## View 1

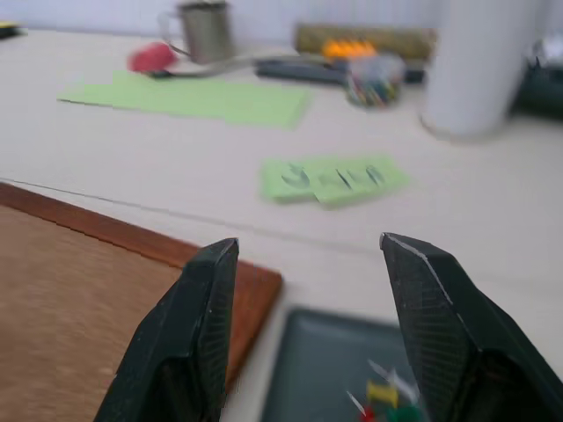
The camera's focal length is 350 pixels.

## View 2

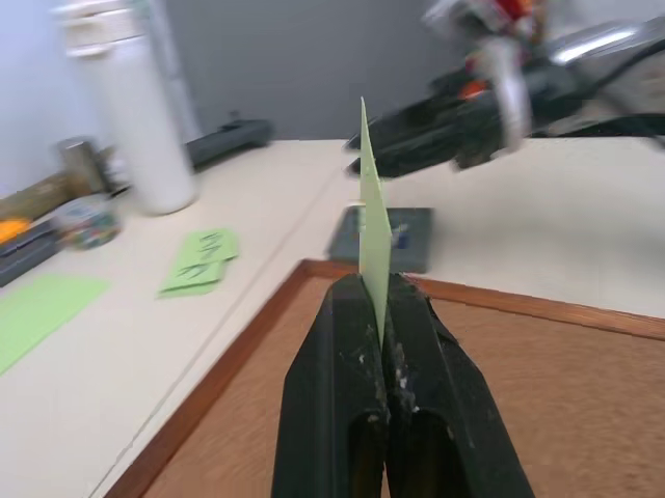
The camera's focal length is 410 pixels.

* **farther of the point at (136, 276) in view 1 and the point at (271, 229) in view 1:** the point at (271, 229) in view 1
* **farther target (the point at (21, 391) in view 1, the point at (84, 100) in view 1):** the point at (84, 100) in view 1
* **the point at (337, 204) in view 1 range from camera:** 265mm
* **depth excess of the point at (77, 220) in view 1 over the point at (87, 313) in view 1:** 53mm
